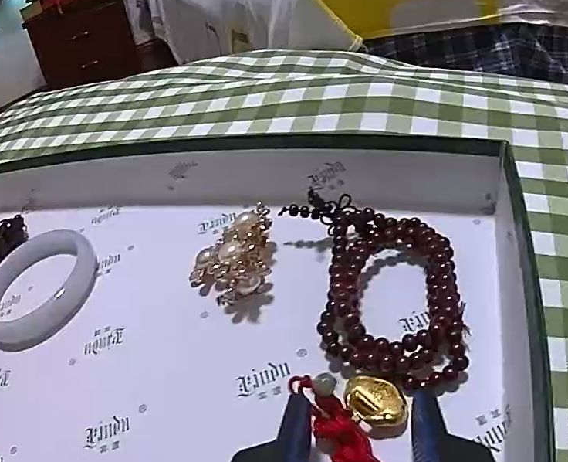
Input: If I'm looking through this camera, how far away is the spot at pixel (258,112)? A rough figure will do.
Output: 30 cm
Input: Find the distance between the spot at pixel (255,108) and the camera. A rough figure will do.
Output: 31 cm
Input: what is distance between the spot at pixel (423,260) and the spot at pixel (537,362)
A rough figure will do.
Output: 8 cm
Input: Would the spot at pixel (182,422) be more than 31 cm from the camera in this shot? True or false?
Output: false
